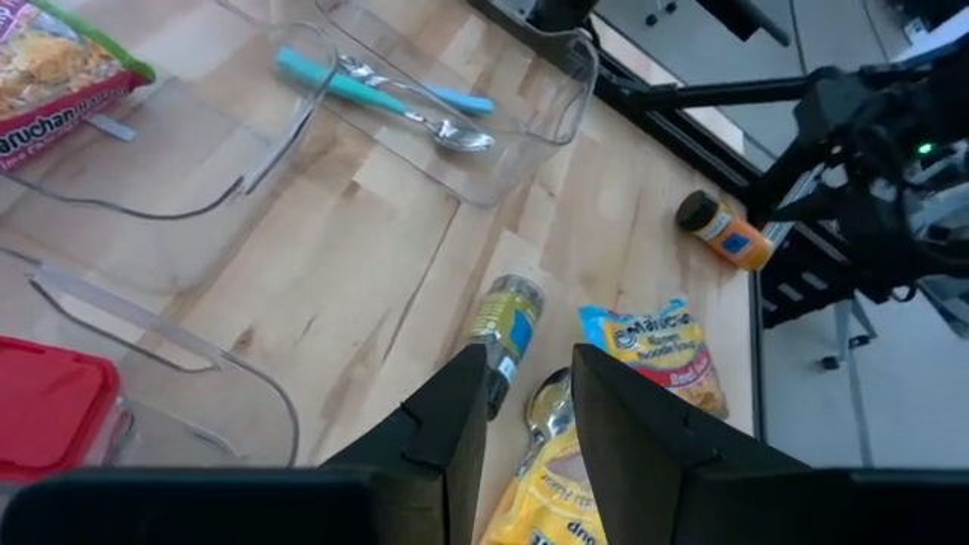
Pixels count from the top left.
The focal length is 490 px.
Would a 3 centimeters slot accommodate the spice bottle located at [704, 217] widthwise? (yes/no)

no

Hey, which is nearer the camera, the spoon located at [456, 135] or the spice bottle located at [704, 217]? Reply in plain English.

The spoon is closest.

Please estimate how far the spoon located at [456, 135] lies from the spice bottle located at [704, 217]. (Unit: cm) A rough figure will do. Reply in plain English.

approx 30 centimeters

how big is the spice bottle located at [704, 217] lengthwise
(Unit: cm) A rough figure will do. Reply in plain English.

About 12 centimeters.

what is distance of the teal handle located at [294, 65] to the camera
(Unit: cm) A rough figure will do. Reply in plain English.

It's roughly 40 centimeters from the lens.

